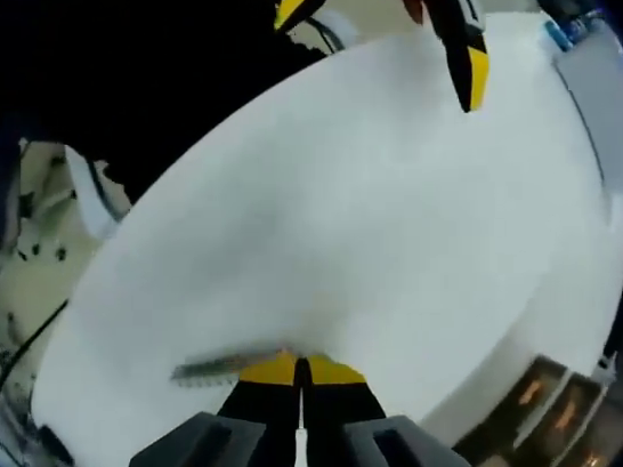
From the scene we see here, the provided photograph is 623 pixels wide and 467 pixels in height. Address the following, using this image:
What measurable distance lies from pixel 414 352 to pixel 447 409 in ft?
0.345

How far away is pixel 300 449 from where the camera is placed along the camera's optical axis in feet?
0.491

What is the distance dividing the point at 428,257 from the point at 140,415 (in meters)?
0.295

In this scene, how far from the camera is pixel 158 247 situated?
141 mm

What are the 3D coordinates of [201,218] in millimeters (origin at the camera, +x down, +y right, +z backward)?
(-10, -71, -145)

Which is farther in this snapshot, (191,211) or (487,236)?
(487,236)

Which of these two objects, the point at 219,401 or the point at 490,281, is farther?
the point at 490,281

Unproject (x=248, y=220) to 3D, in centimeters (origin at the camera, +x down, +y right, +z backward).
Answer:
(-0.8, -4.0, -14.8)

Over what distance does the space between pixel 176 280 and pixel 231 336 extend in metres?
0.054

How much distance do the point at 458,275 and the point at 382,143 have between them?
0.117 meters

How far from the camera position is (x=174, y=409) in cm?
14.2

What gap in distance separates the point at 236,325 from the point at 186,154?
12.1 cm

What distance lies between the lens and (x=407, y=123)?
159 mm

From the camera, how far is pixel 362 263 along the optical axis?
0.156 m

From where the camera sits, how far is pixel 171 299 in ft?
0.469

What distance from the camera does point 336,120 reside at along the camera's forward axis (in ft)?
0.503

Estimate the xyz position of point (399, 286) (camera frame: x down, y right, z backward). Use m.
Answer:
(0.036, 0.062, -0.160)

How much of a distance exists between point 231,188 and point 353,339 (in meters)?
0.131

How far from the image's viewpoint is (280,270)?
15.1cm

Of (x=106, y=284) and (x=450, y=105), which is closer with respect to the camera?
(x=106, y=284)

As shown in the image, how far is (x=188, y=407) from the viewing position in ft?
0.471
